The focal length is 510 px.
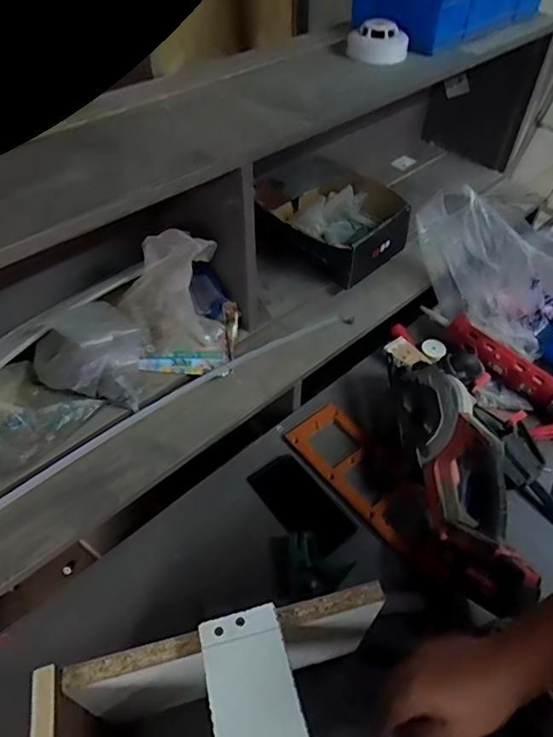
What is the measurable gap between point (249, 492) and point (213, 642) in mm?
360

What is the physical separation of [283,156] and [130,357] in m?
0.53

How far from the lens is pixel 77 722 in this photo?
470 millimetres

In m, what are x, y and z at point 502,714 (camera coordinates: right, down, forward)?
(0.214, 0.327, 0.485)

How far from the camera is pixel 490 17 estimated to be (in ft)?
2.96

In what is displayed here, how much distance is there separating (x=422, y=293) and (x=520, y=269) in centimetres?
19.1

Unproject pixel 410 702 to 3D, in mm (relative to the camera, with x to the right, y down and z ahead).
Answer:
(133, 332, 509)

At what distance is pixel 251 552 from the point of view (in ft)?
2.44

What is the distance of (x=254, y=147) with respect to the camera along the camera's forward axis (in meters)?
0.65

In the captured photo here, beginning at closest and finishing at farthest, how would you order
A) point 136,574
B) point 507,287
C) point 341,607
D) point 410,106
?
point 341,607
point 136,574
point 507,287
point 410,106

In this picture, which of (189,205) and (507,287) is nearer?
(189,205)

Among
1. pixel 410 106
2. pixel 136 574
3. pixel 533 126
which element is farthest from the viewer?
pixel 533 126

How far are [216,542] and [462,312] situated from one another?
2.052ft

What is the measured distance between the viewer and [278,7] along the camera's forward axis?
1.56 meters

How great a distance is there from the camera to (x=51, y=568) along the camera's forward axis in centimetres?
104.6

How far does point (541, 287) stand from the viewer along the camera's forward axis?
2.986 feet

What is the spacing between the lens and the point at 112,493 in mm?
691

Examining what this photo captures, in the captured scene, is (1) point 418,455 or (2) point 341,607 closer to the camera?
(2) point 341,607

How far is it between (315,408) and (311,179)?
1.630ft

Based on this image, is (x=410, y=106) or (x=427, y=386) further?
(x=410, y=106)

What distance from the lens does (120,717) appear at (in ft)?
1.89

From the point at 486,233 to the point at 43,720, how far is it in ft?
2.82

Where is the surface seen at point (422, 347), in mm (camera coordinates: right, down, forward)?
(286, -41, 1002)
